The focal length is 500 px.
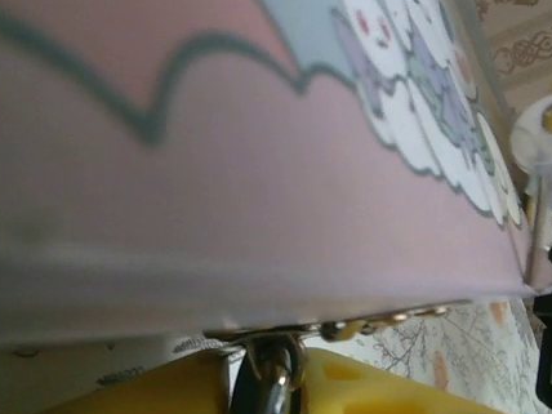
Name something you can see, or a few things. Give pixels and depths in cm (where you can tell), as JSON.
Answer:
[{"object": "cartoon tin", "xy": [160, 133]}, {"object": "silver key", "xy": [548, 145], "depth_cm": 7.9}]

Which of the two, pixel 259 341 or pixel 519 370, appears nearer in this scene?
pixel 259 341

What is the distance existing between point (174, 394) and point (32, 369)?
3.0 cm

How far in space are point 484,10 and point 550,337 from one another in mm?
534

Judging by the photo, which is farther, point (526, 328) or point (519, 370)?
point (526, 328)

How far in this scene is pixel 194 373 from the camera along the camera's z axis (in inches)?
3.17

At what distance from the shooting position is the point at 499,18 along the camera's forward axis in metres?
0.572

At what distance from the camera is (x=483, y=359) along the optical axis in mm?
331

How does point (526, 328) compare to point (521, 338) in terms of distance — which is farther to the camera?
point (526, 328)

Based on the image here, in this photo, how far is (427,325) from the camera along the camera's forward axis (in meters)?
0.262

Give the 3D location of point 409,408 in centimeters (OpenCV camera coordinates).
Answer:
(1.9, 2.8, 7.2)

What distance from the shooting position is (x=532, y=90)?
55.6cm

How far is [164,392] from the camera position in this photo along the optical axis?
0.074m

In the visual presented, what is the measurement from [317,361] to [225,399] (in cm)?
1.6

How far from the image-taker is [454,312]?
1.012 feet

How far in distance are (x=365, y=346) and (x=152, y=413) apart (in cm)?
13.7

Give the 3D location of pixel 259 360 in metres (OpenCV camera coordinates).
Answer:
(-0.002, 0.023, 0.075)

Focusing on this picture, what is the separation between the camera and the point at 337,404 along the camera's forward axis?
71 mm
